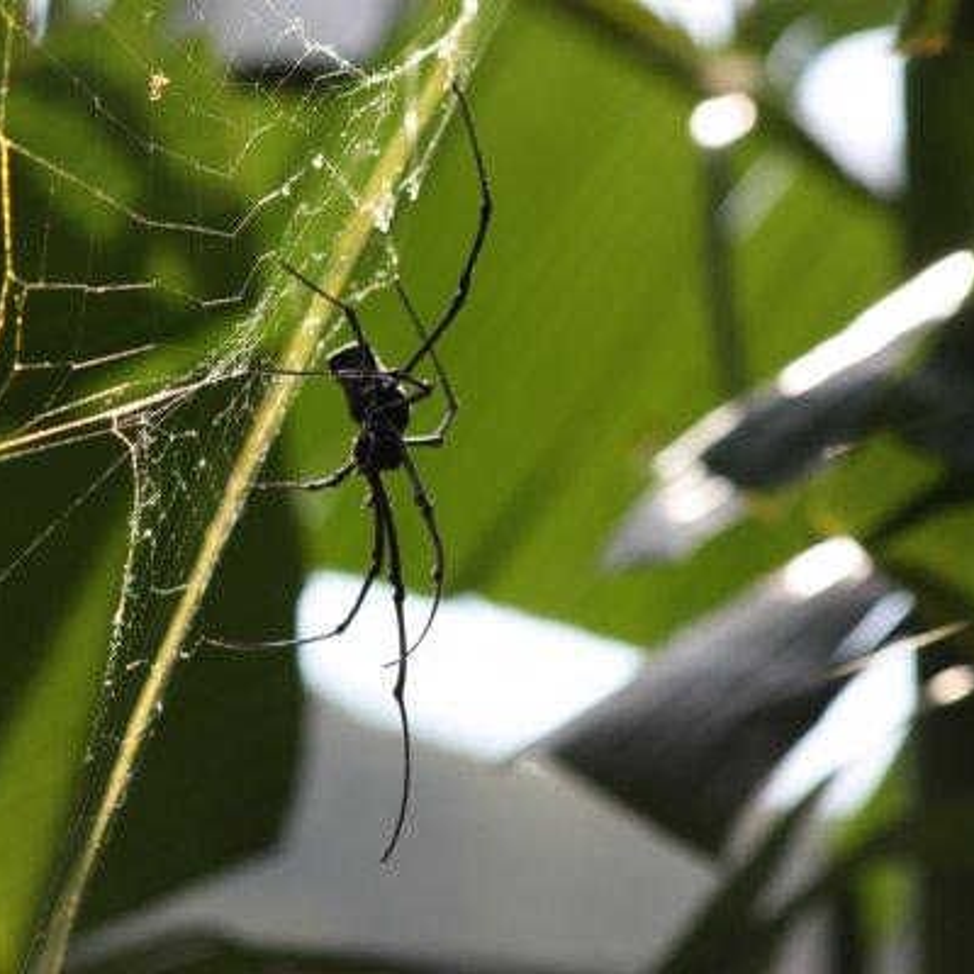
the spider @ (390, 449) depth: 56.8 cm
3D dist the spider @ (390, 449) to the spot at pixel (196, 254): 7.3 cm
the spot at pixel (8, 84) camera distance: 62.5 cm
